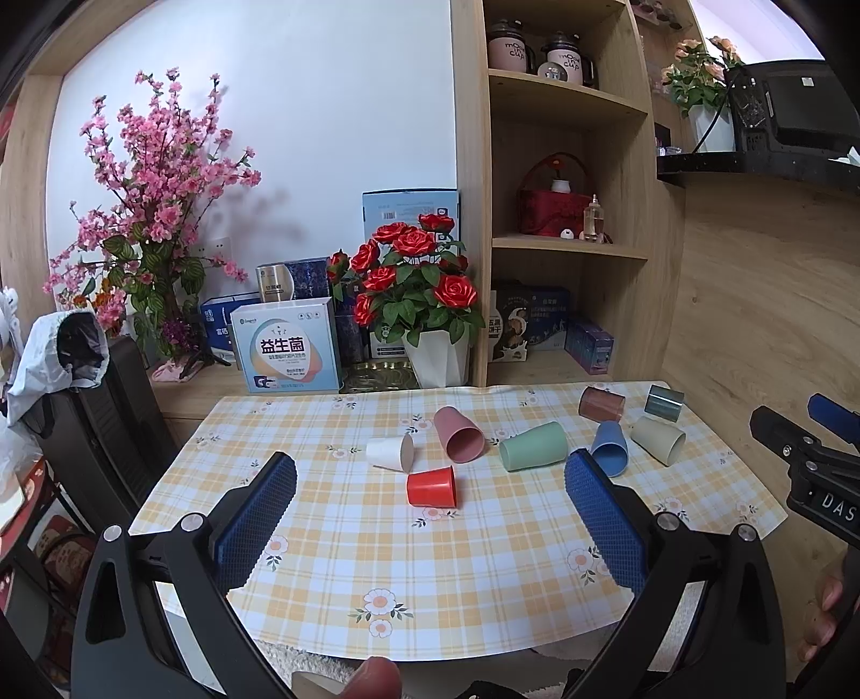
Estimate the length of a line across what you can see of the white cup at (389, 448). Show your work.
Physical size ≈ 5.5 cm
Edge pixels: (389, 436), (389, 469)
Size in the image = 469 − 436 = 33 px
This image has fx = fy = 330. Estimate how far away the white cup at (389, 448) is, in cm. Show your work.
Distance from the camera = focal length × physical size ÷ size in the image = 330 × 5.5 ÷ 33 = 55.0 cm
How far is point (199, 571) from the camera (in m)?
0.047
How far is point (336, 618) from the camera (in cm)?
29.2
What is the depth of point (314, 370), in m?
0.829
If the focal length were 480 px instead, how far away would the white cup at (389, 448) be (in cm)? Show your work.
Distance from the camera = focal length × physical size ÷ size in the image = 480 × 5.5 ÷ 33 = 80.0 cm
